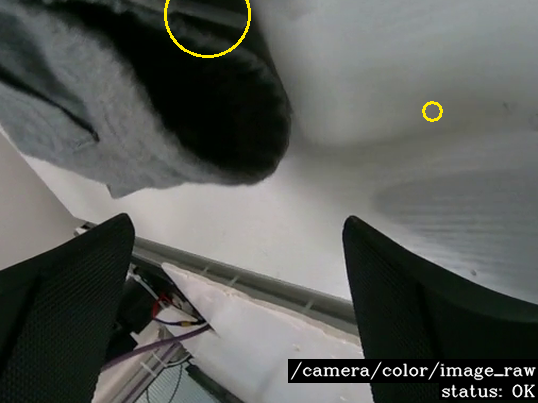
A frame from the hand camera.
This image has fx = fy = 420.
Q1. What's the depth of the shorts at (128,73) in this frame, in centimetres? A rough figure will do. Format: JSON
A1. {"value_cm": 12}

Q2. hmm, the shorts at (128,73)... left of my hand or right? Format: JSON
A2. {"value": "left"}

